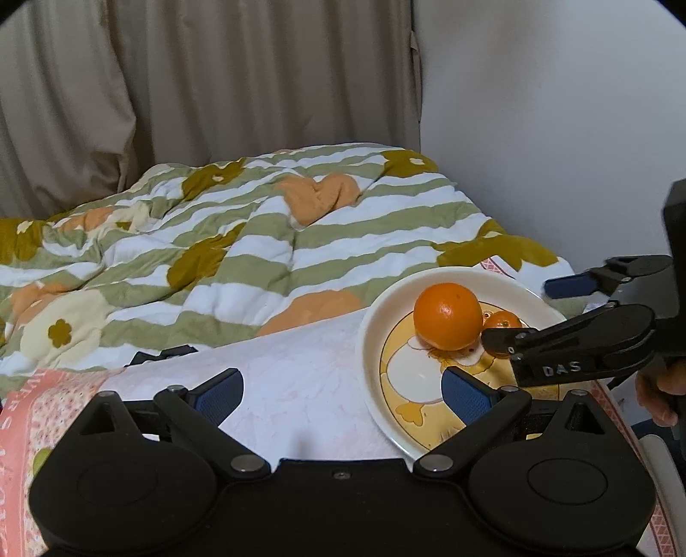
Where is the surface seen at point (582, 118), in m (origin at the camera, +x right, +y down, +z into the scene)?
(0.537, -0.405, 0.484)

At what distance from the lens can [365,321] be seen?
0.832ft

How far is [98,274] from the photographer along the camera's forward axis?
2.189 ft

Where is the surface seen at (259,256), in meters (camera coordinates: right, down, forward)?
(-0.162, -0.080, 0.601)

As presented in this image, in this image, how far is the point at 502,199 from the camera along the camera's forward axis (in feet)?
2.831

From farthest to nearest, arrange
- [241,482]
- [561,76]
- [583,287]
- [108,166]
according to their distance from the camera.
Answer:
1. [108,166]
2. [561,76]
3. [583,287]
4. [241,482]

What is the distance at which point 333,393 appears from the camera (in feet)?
0.815

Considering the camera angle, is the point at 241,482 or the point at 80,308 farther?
the point at 80,308

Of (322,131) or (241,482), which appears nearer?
(241,482)

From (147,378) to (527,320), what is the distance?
0.372 metres

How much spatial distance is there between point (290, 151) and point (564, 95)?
3.063ft

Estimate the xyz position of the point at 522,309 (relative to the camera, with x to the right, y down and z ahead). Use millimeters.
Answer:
(174, 11, 279)

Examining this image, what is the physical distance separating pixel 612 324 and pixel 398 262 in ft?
1.463

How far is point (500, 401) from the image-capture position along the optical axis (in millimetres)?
89

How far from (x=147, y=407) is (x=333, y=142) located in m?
1.393

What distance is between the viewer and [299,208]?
74.2 cm

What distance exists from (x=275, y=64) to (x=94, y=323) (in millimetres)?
1051

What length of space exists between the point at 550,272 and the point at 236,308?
0.538 meters

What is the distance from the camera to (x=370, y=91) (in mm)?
1142

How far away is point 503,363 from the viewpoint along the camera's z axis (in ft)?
0.828

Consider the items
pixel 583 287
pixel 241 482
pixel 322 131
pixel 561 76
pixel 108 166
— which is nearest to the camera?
pixel 241 482

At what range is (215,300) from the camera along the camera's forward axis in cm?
51.9

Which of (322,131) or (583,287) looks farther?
(322,131)
